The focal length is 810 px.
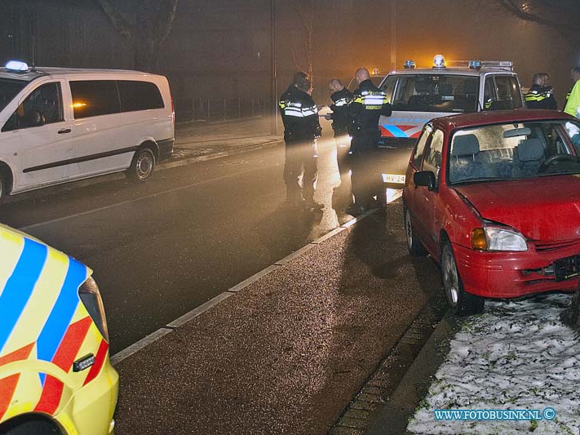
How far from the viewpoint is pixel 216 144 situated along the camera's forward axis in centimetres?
1994

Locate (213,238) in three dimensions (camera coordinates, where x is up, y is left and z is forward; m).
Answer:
(-0.25, 0.89, 9.42)

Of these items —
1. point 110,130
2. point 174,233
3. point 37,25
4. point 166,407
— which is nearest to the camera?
point 166,407

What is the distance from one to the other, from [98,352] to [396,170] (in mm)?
10043

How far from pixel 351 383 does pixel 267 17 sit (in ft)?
128

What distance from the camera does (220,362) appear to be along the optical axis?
5524mm

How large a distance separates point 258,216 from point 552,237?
546cm

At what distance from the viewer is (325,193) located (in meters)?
12.8

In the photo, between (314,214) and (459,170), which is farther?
(314,214)

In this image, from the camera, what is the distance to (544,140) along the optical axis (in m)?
7.33

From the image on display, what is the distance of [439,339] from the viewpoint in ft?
18.1

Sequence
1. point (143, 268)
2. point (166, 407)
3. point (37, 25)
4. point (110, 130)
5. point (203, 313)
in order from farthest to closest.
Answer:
1. point (37, 25)
2. point (110, 130)
3. point (143, 268)
4. point (203, 313)
5. point (166, 407)

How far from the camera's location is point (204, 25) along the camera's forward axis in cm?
4008

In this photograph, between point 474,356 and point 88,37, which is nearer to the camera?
point 474,356

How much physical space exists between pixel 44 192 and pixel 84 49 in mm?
14917

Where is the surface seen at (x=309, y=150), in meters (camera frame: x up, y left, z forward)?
(1.12, -0.33, 13.54)

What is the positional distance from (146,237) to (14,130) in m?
2.97

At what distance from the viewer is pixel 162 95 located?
1443 cm

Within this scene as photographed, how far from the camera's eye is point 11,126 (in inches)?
437

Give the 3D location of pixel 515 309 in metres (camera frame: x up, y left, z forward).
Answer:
(-0.69, -1.68, 5.99)

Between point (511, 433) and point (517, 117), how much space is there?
4.15 metres

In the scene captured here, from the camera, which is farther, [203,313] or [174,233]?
[174,233]

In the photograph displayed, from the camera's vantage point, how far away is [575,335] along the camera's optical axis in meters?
5.00
